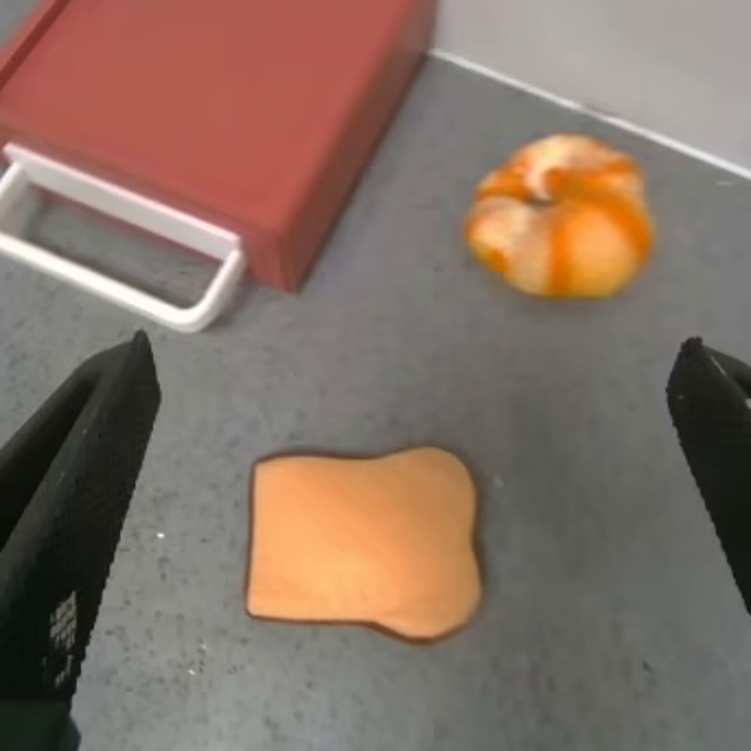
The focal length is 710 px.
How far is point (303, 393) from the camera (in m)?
0.41
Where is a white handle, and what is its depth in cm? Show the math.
Location: (36, 169)
Edges: (90, 290), (131, 194)
Apparent size = sqrt((131 - 90)^2 + (290 - 194)^2) = 104 px
Real size: about 5.7 cm
Distance from the camera = focal length * real size / apparent size = 710 * 5.7 / 104 = 38.9 cm
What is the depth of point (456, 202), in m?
0.44
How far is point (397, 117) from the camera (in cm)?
46.6
